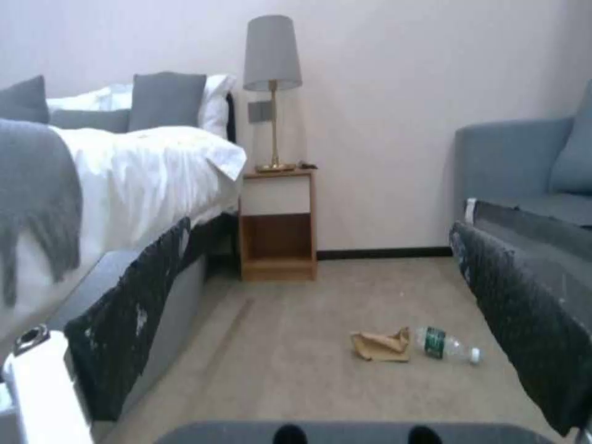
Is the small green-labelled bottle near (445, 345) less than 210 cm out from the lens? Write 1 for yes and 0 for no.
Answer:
1
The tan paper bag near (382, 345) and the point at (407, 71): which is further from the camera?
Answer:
point at (407, 71)
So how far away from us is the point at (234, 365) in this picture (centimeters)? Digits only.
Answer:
93.3
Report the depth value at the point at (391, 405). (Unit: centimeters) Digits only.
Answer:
75.3
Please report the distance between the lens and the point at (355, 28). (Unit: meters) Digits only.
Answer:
1.683
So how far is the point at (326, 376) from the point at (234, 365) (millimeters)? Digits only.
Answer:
289
